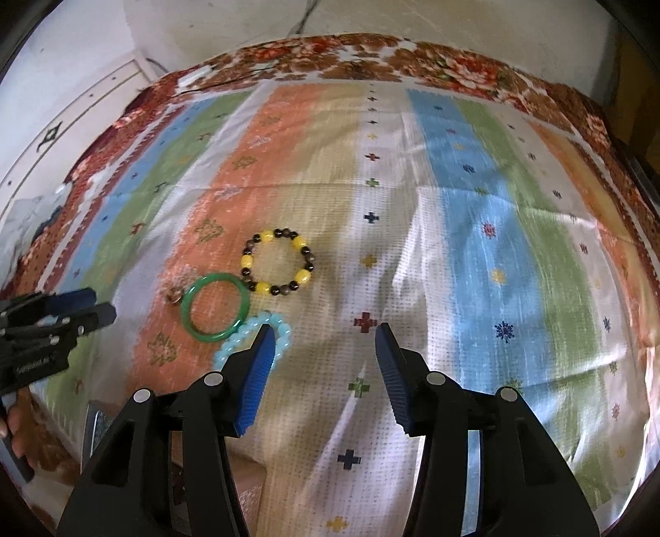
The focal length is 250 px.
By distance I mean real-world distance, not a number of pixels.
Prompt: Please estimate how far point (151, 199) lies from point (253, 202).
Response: about 19.7 centimeters

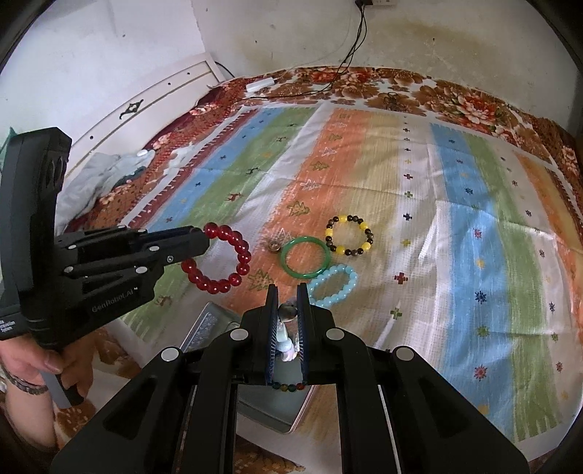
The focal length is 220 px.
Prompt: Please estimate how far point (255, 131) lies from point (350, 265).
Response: about 52.4 centimeters

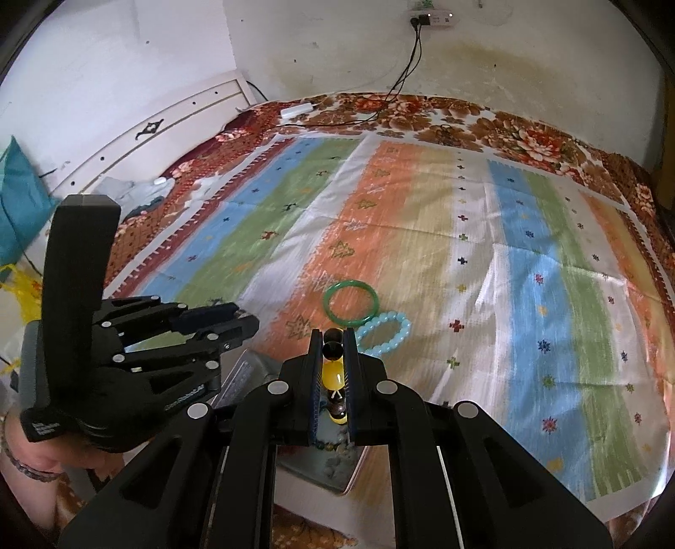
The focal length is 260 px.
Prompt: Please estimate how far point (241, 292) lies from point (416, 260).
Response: about 26.8 centimeters

